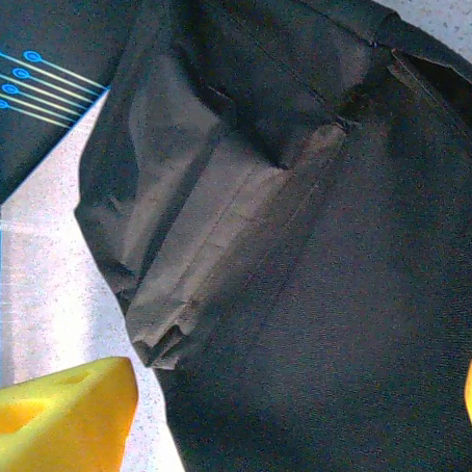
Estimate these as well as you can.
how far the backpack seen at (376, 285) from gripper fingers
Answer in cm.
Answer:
13 cm
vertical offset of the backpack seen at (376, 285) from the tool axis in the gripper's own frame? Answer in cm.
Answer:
down: 5 cm
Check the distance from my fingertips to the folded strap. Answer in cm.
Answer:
18 cm
